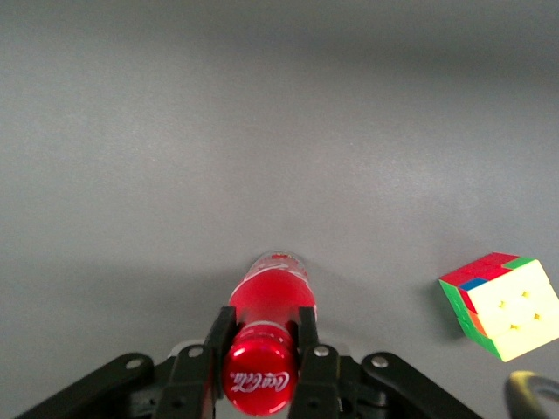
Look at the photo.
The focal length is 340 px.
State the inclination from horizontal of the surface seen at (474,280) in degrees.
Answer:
89
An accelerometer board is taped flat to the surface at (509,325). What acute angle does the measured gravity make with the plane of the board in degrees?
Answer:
88
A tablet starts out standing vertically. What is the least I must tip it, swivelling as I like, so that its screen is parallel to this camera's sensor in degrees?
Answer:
86
